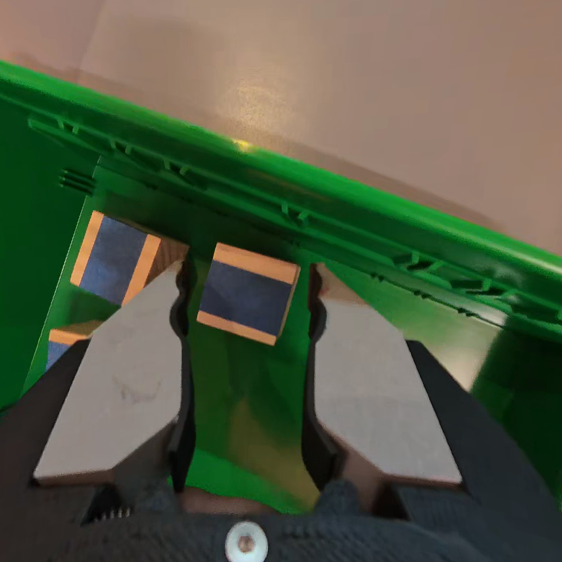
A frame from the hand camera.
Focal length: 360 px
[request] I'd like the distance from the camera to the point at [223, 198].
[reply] Roughly 0.154 metres.
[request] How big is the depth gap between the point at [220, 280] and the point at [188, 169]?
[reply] Roughly 0.029 metres.
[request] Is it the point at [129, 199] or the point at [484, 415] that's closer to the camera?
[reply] The point at [484, 415].
